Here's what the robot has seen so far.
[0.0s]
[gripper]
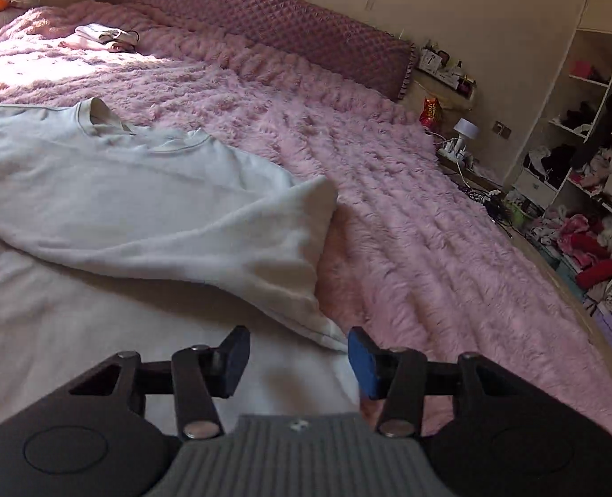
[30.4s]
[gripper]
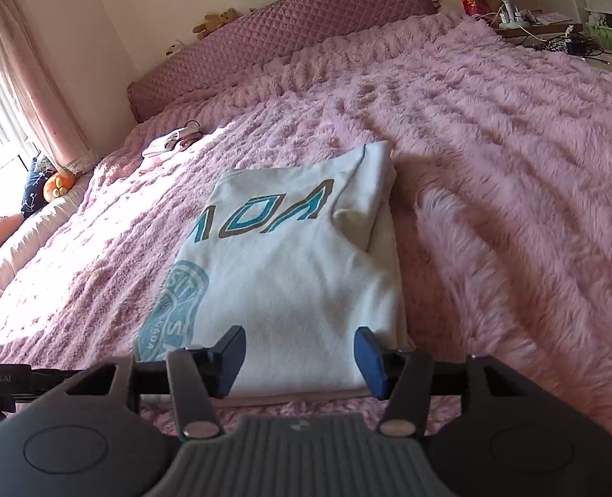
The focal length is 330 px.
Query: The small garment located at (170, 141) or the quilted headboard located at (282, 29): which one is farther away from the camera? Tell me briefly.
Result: The quilted headboard is deeper.
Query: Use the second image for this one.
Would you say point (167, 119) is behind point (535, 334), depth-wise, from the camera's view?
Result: yep
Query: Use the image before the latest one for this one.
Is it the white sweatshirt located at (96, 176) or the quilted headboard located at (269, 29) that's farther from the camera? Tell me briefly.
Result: I'd go with the quilted headboard.
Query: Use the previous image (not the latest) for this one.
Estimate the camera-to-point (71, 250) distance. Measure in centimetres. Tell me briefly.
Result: It's 16.2 cm away.
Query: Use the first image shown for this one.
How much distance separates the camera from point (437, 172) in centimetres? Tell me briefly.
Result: The camera is 91.6 cm from point (437, 172).
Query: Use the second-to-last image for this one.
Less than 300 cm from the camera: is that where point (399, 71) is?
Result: yep
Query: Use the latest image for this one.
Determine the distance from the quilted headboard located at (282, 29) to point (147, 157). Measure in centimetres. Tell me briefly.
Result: 105.6 cm or so.
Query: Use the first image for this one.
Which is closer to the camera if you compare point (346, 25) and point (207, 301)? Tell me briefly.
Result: Closer: point (207, 301)
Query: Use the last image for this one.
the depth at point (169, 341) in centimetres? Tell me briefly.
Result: It's roughly 24.7 cm from the lens.
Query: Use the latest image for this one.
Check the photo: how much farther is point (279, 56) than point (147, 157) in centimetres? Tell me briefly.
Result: Roughly 33.0 cm.
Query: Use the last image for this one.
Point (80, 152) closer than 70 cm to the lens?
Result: nope
